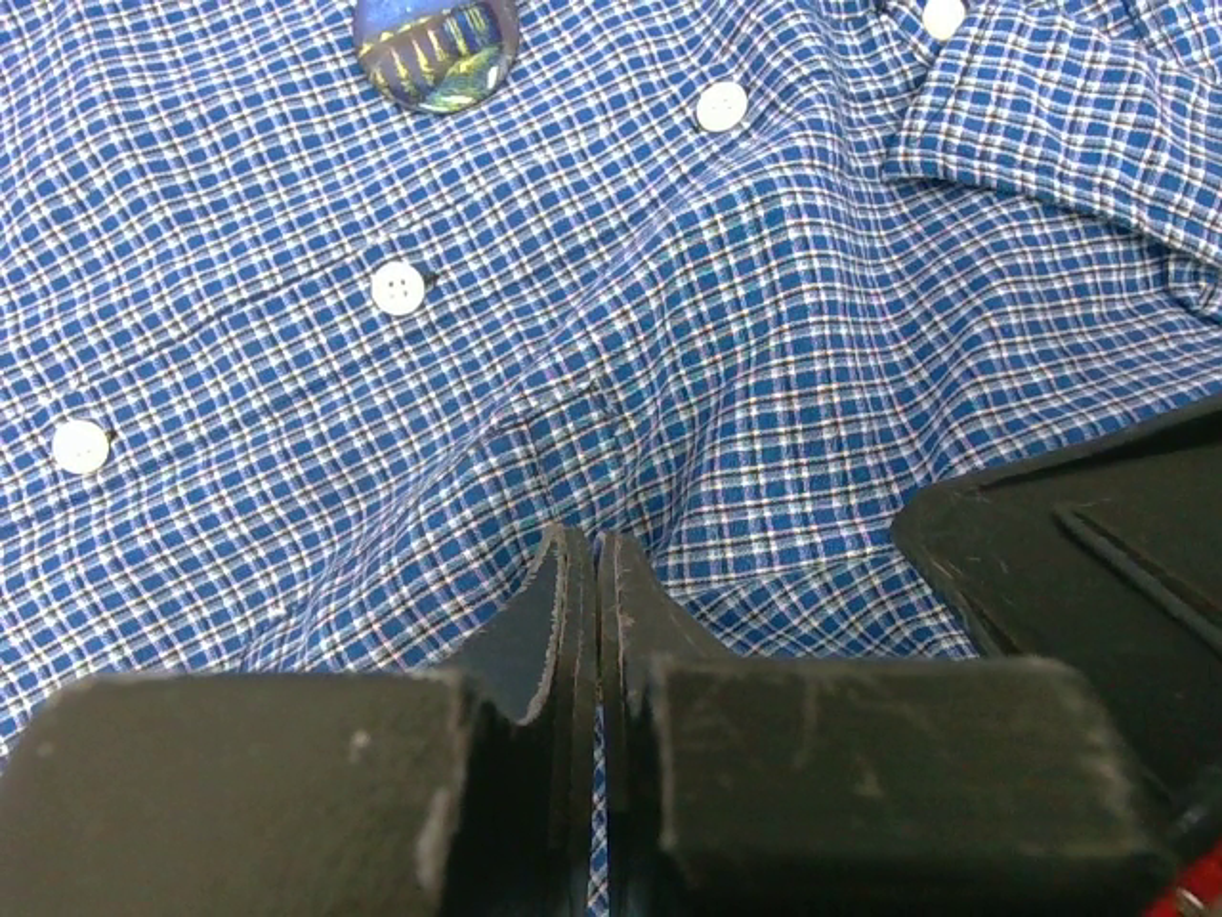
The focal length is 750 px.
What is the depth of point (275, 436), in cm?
18.1
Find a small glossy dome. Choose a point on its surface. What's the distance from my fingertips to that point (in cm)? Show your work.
Where the fingertips would meet: pixel (596, 554), depth ≈ 14.9 cm
Small glossy dome: pixel (436, 46), depth ≈ 19.3 cm
Ahead = object depth − fingertip depth = 19.3 − 14.9 = 4.4 cm
Right of the fingertips ≈ -4.3 cm
Down from the fingertips ≈ -12.6 cm
Straight-line distance = √(ahead² + right² + down²) = √(4.4² + (-4.3)² + (-12.6)²) = 14.0 cm
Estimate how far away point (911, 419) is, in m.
0.168
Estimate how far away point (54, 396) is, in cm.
18.3
